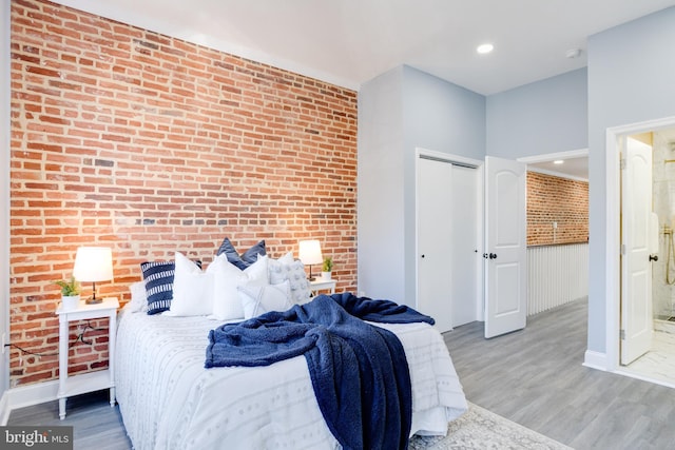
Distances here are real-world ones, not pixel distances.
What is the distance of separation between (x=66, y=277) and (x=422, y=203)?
3464 millimetres

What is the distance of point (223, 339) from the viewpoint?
6.25 feet

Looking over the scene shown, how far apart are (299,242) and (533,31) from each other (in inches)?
123

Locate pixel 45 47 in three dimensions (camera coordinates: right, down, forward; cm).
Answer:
(-223, -135, 274)

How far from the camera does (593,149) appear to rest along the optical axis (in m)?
3.38

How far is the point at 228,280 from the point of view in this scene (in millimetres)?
2592

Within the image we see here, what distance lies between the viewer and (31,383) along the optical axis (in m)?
2.68

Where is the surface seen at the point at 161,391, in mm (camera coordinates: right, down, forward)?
(-836, 794, 1706)

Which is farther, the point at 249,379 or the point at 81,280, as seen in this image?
the point at 81,280

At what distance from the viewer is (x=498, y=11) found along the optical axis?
3.03m

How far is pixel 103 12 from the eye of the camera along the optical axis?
2949mm

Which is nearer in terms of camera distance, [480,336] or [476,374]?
[476,374]

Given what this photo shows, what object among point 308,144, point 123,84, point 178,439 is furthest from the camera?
point 308,144

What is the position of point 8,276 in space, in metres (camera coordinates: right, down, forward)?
(-2.39, 0.38, 2.60)

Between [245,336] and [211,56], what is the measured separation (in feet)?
9.28

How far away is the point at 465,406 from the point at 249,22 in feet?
11.5

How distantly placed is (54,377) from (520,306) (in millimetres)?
4957

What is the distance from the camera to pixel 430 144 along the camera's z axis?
4.26m

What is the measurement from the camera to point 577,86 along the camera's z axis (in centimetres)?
412

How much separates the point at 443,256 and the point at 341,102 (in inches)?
90.8

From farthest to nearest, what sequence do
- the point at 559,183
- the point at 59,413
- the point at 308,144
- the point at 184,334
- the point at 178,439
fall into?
the point at 559,183 → the point at 308,144 → the point at 59,413 → the point at 184,334 → the point at 178,439

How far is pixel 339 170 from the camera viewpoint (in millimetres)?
4469

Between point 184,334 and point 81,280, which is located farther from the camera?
point 81,280
